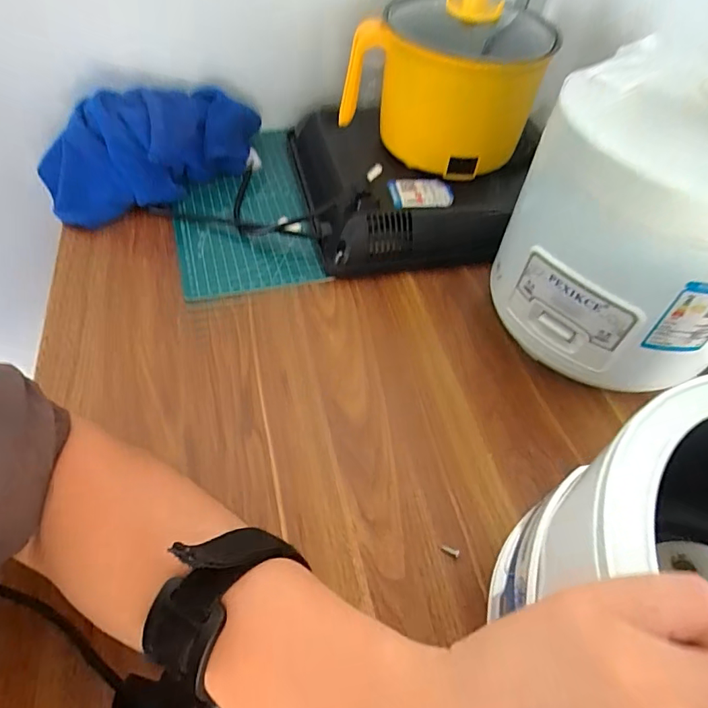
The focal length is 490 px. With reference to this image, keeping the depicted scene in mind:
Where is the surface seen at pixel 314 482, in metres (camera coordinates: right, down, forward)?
(-0.029, 0.095, 0.360)

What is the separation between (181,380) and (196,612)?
253 mm

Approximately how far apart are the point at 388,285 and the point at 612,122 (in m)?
0.231

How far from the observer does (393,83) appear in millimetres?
486

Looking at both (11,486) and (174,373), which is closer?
(11,486)

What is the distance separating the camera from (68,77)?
699 mm

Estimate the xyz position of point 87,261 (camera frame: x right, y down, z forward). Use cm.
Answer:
(-26.7, -9.3, 49.6)

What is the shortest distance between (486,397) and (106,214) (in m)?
0.464

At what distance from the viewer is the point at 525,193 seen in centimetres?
41.6

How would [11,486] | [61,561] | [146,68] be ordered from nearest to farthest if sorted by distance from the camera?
[11,486], [61,561], [146,68]

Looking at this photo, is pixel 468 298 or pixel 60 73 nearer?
pixel 468 298

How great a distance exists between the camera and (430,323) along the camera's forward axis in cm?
47.2

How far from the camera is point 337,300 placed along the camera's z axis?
1.553 feet

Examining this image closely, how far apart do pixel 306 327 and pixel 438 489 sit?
0.616ft

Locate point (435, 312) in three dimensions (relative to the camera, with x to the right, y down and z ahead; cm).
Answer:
(8.1, -4.1, 48.1)

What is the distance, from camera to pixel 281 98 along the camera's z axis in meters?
0.807

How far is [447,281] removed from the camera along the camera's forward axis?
1.671 feet

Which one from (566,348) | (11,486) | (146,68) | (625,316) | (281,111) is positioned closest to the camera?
(11,486)

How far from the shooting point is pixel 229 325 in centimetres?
45.7

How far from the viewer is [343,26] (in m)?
0.597

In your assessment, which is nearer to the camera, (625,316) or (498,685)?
(498,685)

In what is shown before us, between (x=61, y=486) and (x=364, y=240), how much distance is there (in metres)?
0.348

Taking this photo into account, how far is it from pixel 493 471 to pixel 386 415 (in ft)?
0.312
